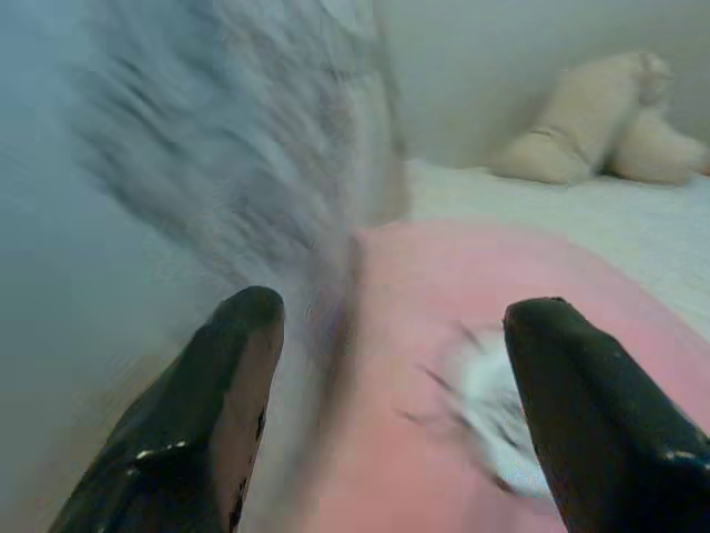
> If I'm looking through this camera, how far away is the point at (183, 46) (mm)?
120mm
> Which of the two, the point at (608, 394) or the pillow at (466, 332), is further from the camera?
the pillow at (466, 332)
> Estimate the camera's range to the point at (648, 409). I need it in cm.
6.1cm
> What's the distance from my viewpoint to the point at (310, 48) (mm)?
285mm
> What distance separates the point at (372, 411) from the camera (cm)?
20.5cm
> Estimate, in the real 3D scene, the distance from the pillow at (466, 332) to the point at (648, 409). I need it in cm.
17.6cm
